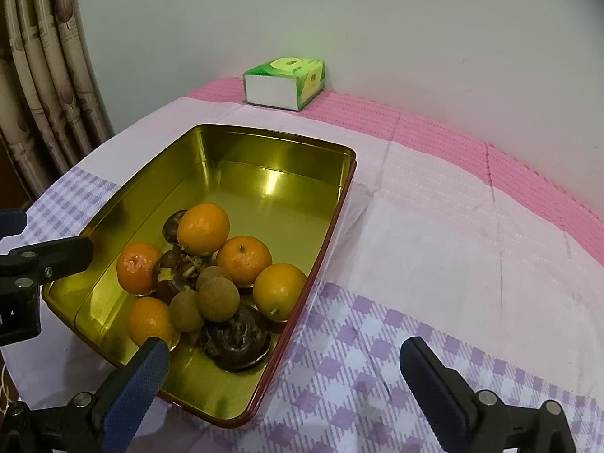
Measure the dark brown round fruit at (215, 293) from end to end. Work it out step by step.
Actual span ≈ 2.4 cm
Edge pixels: (211, 278), (224, 320)
Span in the image = √((224 − 211)² + (320 − 278)²) = 44 px
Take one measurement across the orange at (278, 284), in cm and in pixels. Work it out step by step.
Actual span ≈ 3.5 cm
Edge pixels: (264, 315), (288, 264)
Span in the image = √((288 − 264)² + (315 − 264)²) = 56 px
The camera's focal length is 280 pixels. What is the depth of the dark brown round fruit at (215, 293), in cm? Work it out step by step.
Distance = focal length × actual span ÷ span in the image = 280 × 2.4 ÷ 44 = 15.3 cm
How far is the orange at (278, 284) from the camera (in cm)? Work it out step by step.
Distance = focal length × actual span ÷ span in the image = 280 × 3.5 ÷ 56 = 17.5 cm
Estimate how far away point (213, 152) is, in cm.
29.1
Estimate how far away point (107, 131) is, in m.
0.885
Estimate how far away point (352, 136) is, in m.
0.339
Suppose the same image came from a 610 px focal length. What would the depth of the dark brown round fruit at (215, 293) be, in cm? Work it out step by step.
Distance = focal length × actual span ÷ span in the image = 610 × 2.4 ÷ 44 = 33.3 cm
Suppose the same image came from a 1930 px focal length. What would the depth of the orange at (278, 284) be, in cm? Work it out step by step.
Distance = focal length × actual span ÷ span in the image = 1930 × 3.5 ÷ 56 = 120.6 cm
